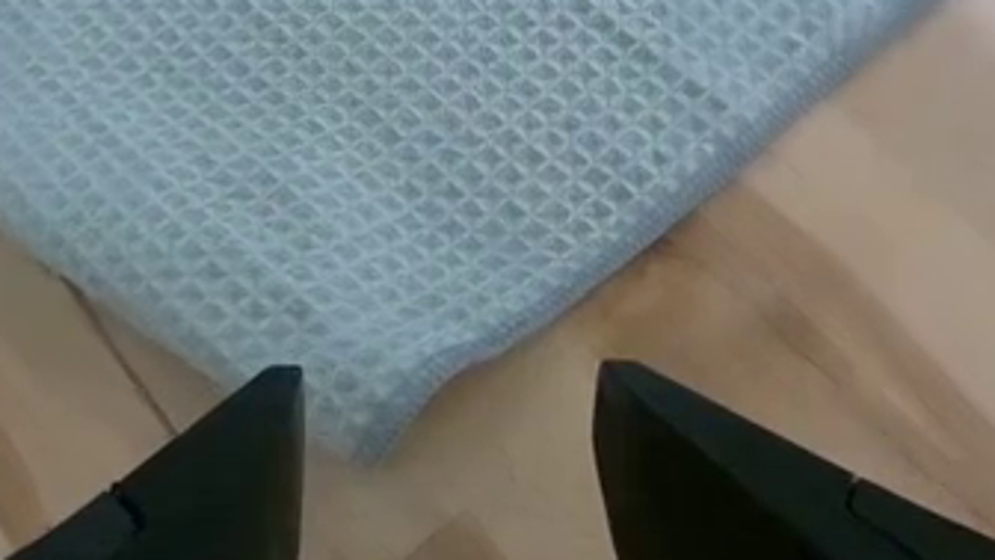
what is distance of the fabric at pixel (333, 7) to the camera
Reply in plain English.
About 26.2 centimeters.
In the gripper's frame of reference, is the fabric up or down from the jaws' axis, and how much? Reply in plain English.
Jog 2.6 centimeters up.
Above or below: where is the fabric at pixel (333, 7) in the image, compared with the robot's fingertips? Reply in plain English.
The fabric at pixel (333, 7) appears above the robot's fingertips in the image.
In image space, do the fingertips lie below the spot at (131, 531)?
No.
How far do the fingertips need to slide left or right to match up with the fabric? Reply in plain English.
Probably 2.2 centimeters left.
